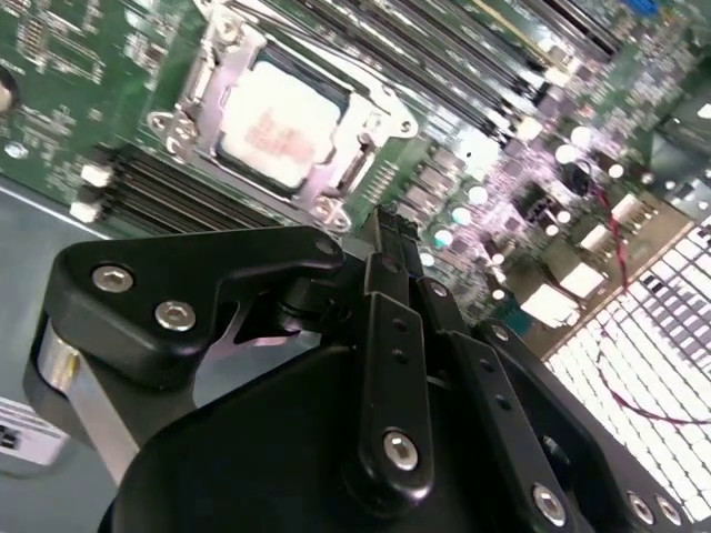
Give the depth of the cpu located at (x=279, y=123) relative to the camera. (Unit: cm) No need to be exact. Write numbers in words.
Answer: Nineteen centimetres
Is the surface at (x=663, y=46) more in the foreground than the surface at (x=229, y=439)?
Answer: No
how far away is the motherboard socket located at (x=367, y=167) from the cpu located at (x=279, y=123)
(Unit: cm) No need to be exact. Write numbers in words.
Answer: Four centimetres
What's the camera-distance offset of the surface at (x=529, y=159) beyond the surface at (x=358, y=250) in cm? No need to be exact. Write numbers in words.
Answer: Seven centimetres
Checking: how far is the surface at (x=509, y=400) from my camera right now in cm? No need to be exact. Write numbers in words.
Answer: Nine centimetres
